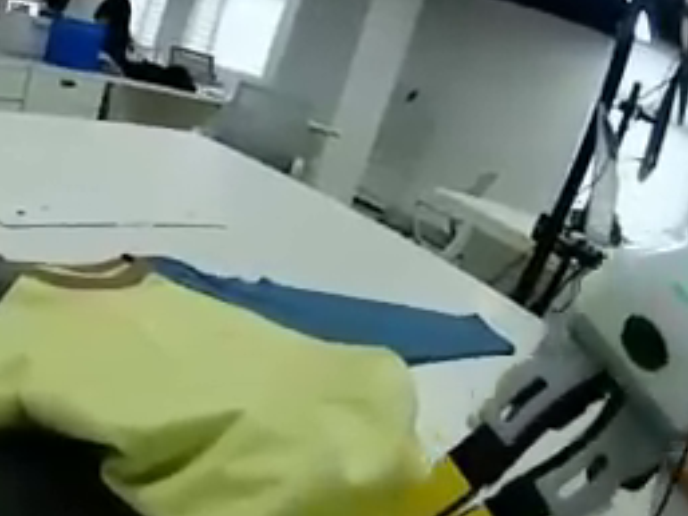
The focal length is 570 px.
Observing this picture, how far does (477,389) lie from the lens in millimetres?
511

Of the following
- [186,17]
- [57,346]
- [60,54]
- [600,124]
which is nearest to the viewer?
[57,346]

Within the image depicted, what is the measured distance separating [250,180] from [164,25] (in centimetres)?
596.2

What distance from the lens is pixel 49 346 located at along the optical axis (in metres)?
0.278

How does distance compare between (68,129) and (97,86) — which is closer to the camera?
(68,129)

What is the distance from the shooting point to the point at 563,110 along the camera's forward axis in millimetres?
4600

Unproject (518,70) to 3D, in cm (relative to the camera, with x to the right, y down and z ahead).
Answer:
(163.4, -169.6, 477.2)

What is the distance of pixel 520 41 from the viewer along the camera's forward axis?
4741 millimetres

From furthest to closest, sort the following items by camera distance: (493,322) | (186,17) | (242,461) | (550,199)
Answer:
1. (186,17)
2. (550,199)
3. (493,322)
4. (242,461)

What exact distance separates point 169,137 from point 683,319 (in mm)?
1079

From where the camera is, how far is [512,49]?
4780 millimetres

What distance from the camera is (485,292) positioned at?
87.8 centimetres

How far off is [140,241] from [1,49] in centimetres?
259.6

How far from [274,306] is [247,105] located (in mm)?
2830

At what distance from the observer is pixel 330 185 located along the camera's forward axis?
4616mm

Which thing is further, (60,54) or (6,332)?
(60,54)

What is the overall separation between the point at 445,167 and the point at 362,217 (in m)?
4.232

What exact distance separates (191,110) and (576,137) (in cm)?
326.2

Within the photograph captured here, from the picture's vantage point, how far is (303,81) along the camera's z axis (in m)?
4.481

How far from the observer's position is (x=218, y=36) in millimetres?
5675

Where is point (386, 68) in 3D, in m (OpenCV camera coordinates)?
(0.417, -1.583, 4.568)

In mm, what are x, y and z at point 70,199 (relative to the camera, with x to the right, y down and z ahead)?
(-293, -72, 565)

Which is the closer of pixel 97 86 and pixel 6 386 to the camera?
pixel 6 386
